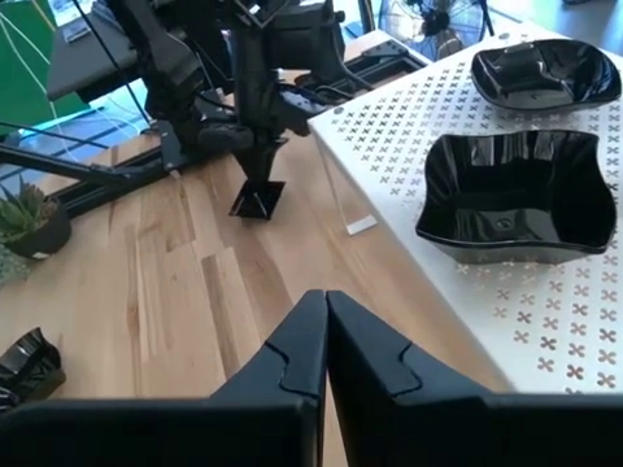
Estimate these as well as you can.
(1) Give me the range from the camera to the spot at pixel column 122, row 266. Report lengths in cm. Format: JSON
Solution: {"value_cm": 55.9}
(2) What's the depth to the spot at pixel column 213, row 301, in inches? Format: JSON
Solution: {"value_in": 18.8}
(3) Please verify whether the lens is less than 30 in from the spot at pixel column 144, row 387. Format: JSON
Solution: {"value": true}
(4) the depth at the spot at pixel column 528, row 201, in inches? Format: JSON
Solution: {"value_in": 10.0}
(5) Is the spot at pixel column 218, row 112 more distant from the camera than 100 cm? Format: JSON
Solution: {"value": false}
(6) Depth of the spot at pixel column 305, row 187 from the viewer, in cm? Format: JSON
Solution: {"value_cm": 57.3}
